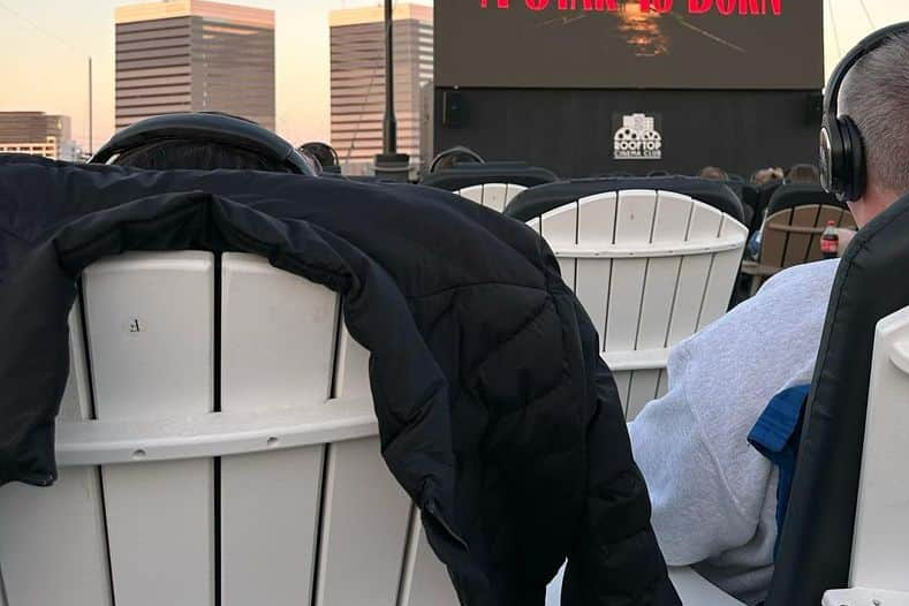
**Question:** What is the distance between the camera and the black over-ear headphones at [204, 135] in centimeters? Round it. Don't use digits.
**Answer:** one hundred forty-seven centimetres

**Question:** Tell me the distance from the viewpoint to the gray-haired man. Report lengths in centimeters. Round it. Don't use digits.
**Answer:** one hundred forty-seven centimetres

